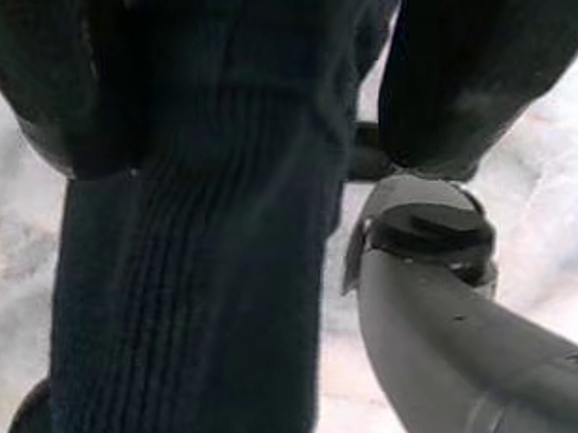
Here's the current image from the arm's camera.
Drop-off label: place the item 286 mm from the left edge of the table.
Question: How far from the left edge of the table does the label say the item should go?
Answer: The label says it should go 286 mm from the left edge.

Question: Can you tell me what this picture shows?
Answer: A close-up view shows a dark ribbed knit fabric item between black gripper fingers, with a grey curved mechanical part to the right and a pale, mottled surface behind.

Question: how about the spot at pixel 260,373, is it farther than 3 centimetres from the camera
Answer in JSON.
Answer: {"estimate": true}

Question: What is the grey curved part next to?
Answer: It is to the right of the dark ribbed fabric.

